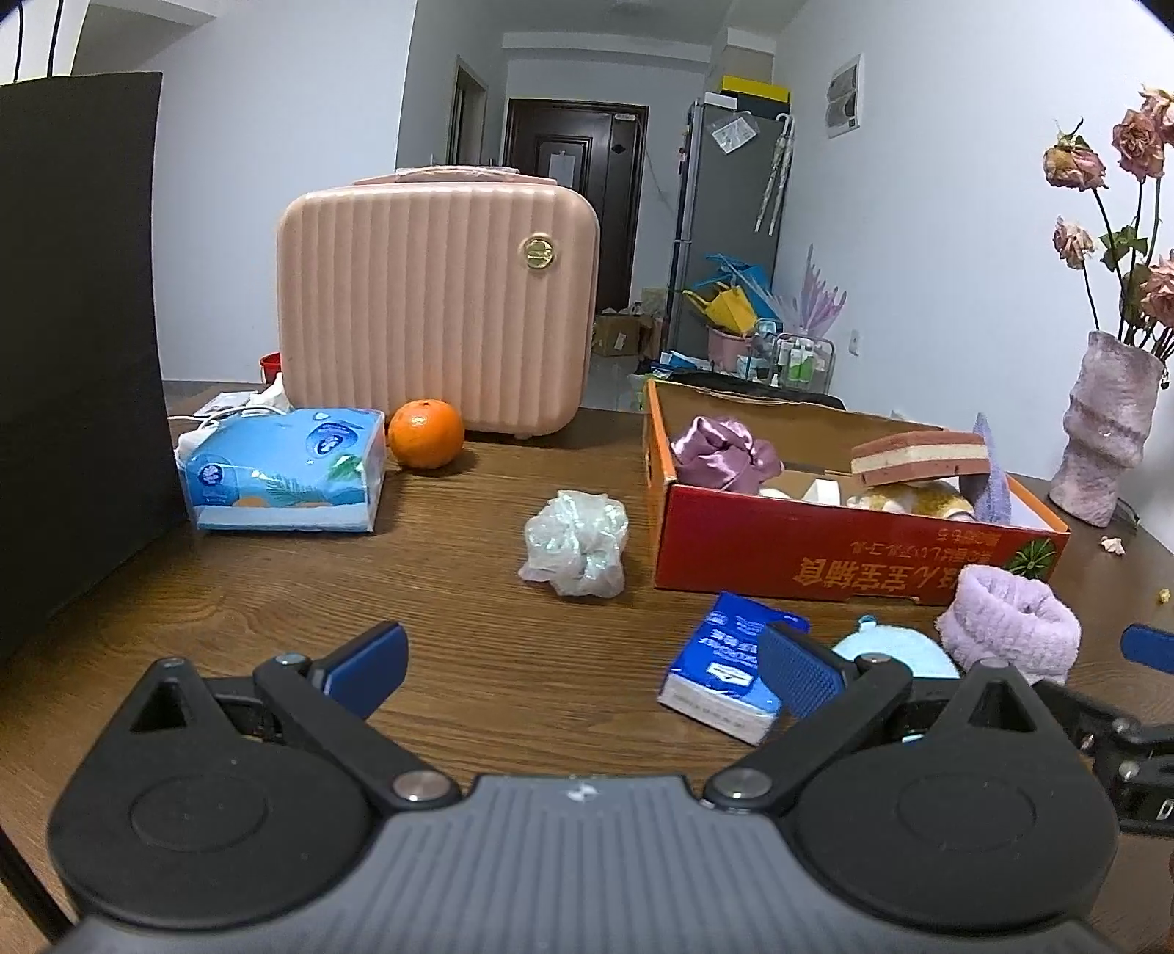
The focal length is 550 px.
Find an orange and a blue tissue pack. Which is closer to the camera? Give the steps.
Orange: at (425, 432), depth ≈ 42.1 cm
Blue tissue pack: at (715, 687), depth ≈ 22.3 cm
Comparison: 22.3 < 42.1
Closer: blue tissue pack
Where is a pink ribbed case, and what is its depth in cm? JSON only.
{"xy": [409, 289], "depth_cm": 44.1}
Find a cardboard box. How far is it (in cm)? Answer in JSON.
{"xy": [715, 541], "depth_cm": 30.8}
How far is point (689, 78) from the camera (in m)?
3.558
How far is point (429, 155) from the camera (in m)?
2.583
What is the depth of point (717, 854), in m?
0.047
